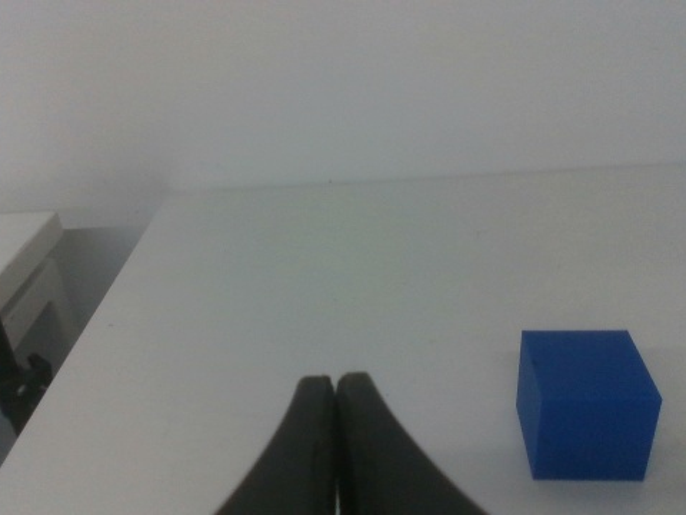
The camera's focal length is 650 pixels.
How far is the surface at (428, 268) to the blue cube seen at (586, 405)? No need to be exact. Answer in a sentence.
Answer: The surface at (428, 268) and the blue cube seen at (586, 405) sit about 206 mm from each other.
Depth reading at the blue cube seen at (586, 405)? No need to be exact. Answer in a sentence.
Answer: The camera's distance to the blue cube seen at (586, 405) comes out to 285 mm.
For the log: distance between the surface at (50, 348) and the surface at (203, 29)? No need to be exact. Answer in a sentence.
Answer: A string stretched from the surface at (50, 348) to the surface at (203, 29) would measure 325 mm.
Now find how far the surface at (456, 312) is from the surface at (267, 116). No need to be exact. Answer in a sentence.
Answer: The Euclidean distance from the surface at (267, 116) to the surface at (456, 312) measures 278 mm.
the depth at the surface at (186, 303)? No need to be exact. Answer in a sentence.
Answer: From the viewpoint of this photo, the surface at (186, 303) is 459 mm away.
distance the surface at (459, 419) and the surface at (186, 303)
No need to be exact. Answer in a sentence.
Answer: The 3D distance between the surface at (459, 419) and the surface at (186, 303) comes to 214 mm.
